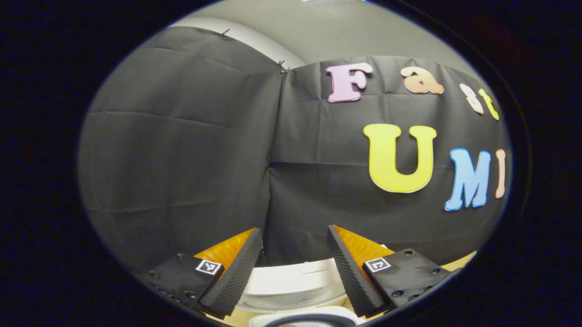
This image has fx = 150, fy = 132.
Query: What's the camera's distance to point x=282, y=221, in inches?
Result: 30.7 in
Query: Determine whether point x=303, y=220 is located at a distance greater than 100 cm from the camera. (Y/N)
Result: N
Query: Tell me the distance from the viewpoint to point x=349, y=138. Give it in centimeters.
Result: 64.5 cm
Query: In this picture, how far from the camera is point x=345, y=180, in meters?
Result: 0.625 m
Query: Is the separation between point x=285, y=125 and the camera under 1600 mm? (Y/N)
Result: Y
